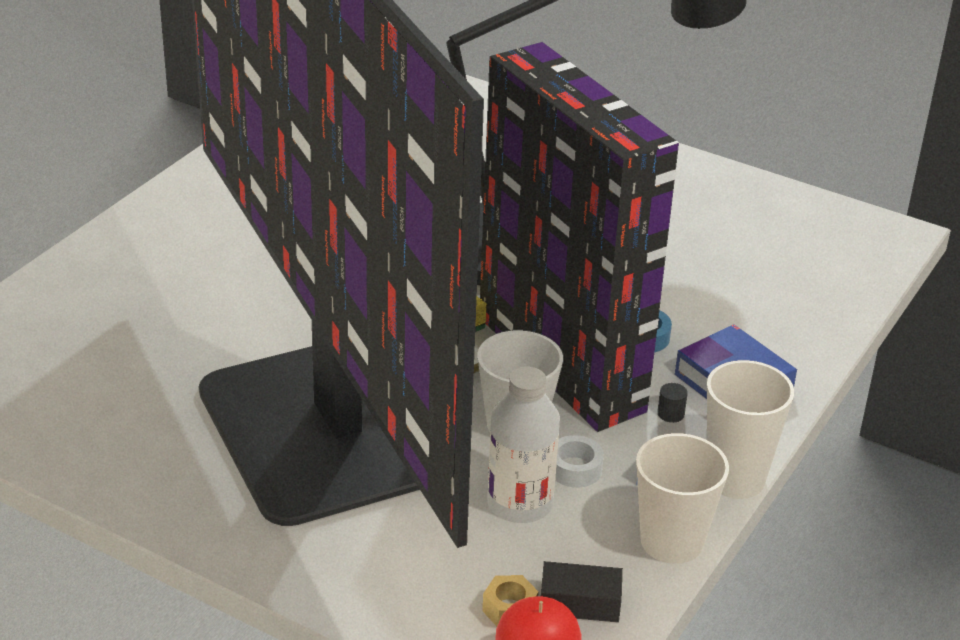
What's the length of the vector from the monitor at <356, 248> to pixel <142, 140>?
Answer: The segment joining the monitor at <356, 248> and pixel <142, 140> has a length of 2.48 m.
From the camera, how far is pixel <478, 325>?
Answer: The range from the camera to pixel <478, 325> is 1.68 m.
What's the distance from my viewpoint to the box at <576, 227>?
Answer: From the lens, the box at <576, 227> is about 1.49 m away.
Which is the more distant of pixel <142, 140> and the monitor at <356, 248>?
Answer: Of pixel <142, 140> and the monitor at <356, 248>, the one with the larger depth is pixel <142, 140>.
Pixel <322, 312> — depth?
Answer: In this image, the depth of pixel <322, 312> is roughly 1.44 m.
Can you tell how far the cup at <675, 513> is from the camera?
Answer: From the viewpoint of this photo, the cup at <675, 513> is 1.39 m away.
